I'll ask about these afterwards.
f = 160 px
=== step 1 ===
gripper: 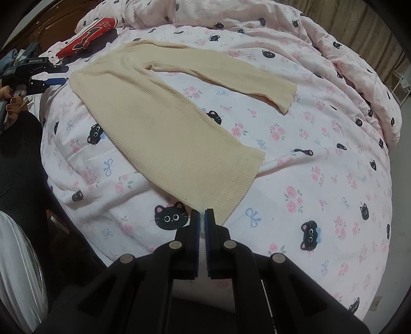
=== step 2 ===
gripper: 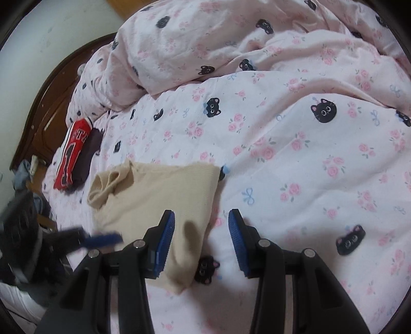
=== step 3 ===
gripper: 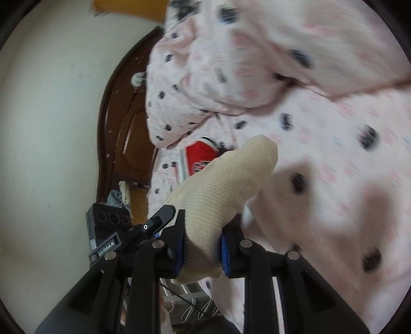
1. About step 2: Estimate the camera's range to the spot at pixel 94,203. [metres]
0.224 m
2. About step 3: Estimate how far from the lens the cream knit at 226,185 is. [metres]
0.111 m
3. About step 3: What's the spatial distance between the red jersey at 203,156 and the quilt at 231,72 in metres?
0.180 m
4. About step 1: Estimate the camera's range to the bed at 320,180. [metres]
0.166 m
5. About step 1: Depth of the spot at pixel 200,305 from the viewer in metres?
0.133 m
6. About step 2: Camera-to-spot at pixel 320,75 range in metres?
0.116 m
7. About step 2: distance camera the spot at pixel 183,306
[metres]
0.113 m
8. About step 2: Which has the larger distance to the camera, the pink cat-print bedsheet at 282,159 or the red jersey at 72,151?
the red jersey
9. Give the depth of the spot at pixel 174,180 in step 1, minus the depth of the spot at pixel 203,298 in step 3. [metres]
-0.398 m
